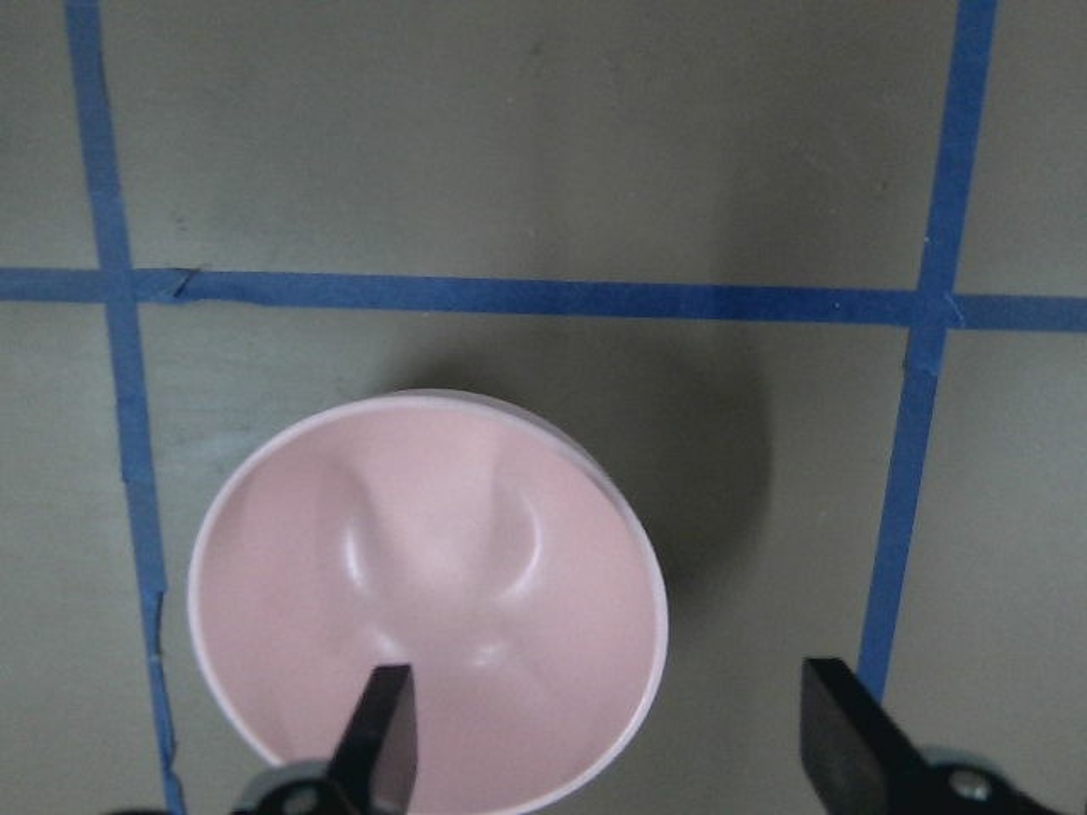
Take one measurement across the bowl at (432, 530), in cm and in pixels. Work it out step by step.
Actual size: about 12.0 cm
Edges: (204, 518), (659, 677)
Apparent size = sqrt((659 - 204)^2 + (677 - 518)^2) = 482 px
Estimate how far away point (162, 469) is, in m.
0.245
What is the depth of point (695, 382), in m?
0.228
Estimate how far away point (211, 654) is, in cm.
20.2
